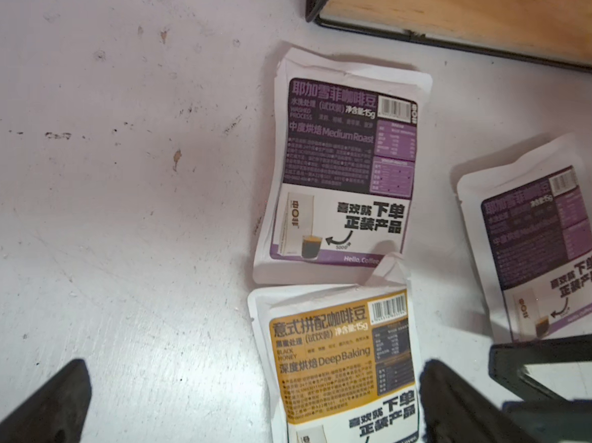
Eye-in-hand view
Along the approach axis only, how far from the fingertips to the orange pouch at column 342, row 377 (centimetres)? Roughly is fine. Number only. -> 6
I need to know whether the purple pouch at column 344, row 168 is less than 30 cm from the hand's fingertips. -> Yes
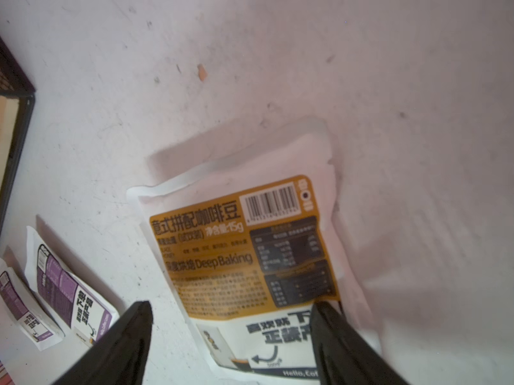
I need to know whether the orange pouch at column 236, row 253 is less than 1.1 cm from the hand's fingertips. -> No
